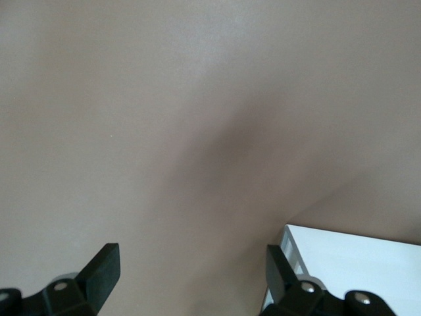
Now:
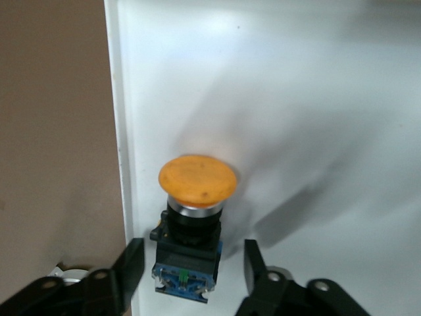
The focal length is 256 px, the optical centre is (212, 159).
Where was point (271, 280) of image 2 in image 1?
on the gripper
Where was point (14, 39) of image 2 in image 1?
[36, 214]
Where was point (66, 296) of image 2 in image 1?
on the gripper
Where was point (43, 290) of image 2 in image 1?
on the gripper
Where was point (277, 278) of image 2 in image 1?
on the gripper
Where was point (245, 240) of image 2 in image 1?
on the gripper
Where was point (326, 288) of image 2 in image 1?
on the gripper
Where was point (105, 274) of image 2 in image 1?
on the gripper
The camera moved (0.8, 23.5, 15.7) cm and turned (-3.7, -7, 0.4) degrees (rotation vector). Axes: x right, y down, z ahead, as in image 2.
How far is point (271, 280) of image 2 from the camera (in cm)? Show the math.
Same point in image 1: it moves with the camera, so can't triangulate
Depth by eye ≈ 10.9 cm
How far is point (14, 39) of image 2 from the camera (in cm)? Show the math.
Same point in image 1: (36, 214)
Lens distortion: small
Without the rotation = (36, 214) rotated by (3.7, 7, -0.4) degrees = (81, 195)
Parallax in y = 195 - 39 = 156 px
Pixels from centre = 195 - 159 = 36 px
Depth = (focal length · move down - pixels from centre · move ahead) / parallax = (256 · 23.5 - 36 · 15.7) / 156 = (6016 - 565.2) / 156 = 5450.8 / 156 = 34.9 cm
